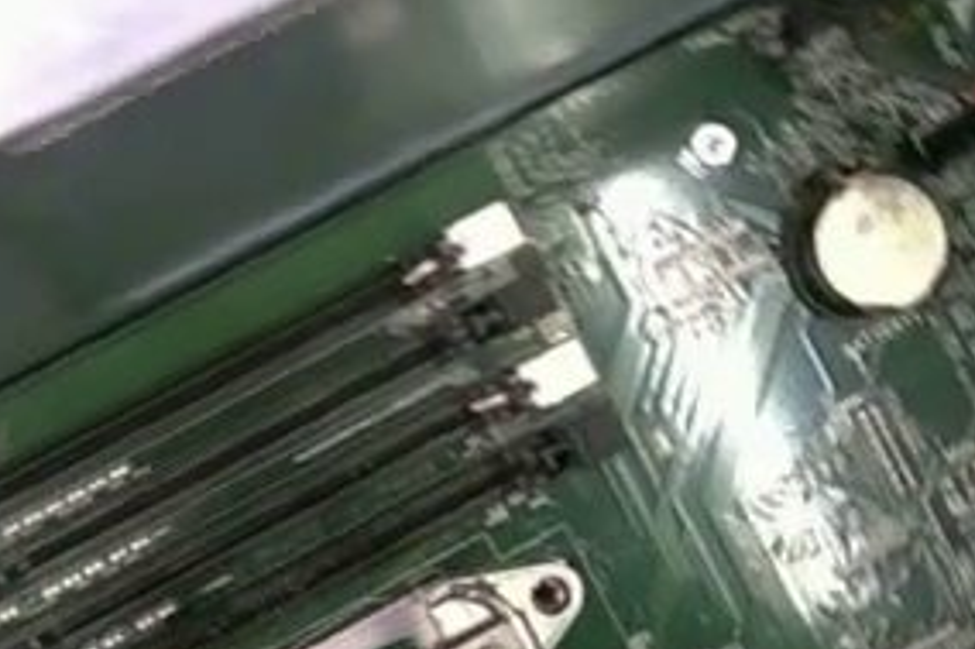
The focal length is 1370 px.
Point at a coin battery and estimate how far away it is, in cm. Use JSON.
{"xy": [877, 235], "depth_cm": 19.6}
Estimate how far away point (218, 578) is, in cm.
19.2
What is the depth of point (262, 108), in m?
0.118
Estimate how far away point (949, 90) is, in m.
0.200
